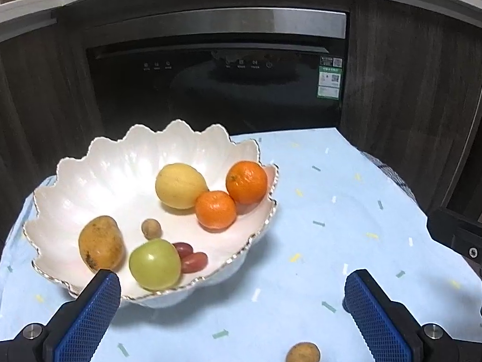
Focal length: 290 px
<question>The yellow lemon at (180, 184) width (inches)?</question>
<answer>2.1</answer>
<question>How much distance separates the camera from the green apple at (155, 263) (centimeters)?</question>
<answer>23.3</answer>
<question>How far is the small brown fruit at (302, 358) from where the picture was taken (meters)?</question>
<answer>0.185</answer>
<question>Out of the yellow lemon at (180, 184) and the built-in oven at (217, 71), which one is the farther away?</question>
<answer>built-in oven</answer>
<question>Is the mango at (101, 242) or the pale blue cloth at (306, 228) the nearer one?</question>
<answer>mango</answer>
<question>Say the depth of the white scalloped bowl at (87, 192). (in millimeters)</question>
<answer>340</answer>
